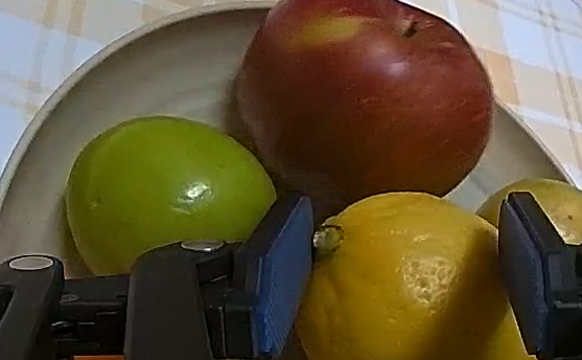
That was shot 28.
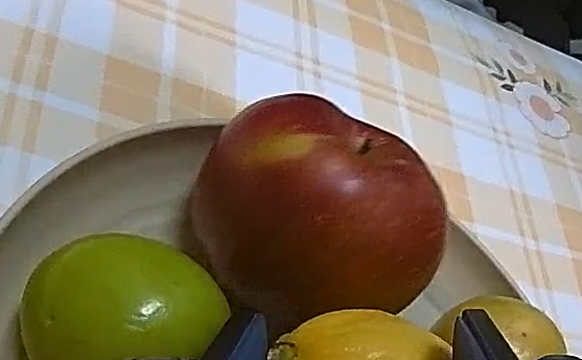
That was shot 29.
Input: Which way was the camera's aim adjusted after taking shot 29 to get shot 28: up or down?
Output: down
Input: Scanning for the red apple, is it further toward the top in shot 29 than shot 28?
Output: no
